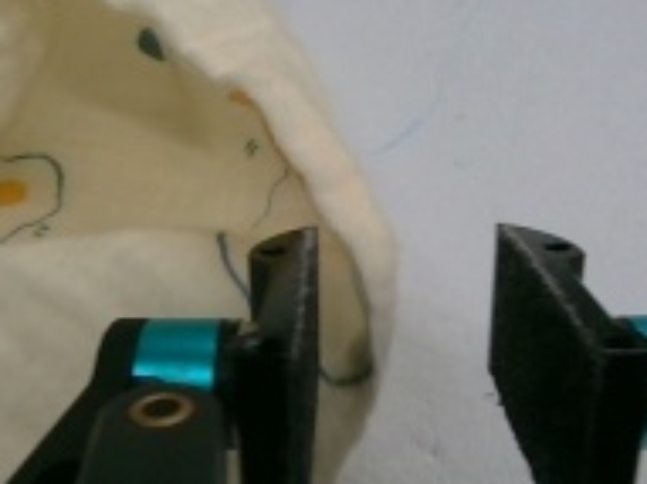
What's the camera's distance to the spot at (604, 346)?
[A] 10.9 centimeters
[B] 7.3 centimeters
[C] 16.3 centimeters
B
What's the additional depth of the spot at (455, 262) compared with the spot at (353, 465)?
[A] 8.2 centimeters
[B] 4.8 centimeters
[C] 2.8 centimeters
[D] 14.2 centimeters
C
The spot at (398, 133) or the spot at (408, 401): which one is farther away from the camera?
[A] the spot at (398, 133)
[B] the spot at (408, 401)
A
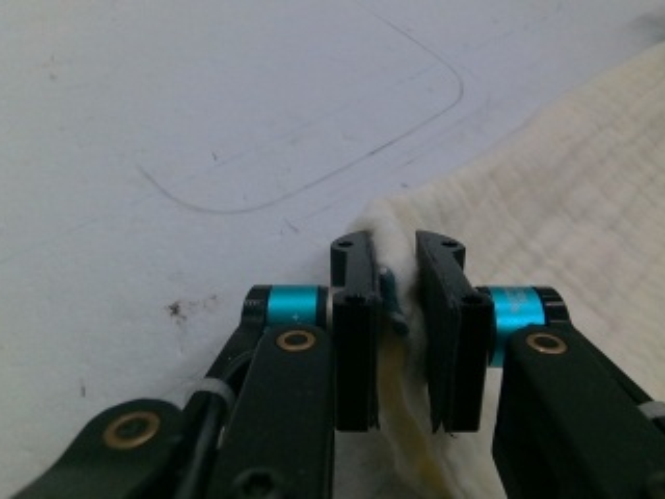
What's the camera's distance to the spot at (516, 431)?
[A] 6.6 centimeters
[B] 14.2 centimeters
A
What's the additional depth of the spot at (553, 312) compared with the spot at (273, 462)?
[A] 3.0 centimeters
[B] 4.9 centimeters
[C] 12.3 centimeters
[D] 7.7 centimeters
A
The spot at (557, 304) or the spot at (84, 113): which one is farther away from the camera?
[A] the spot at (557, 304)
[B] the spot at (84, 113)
B
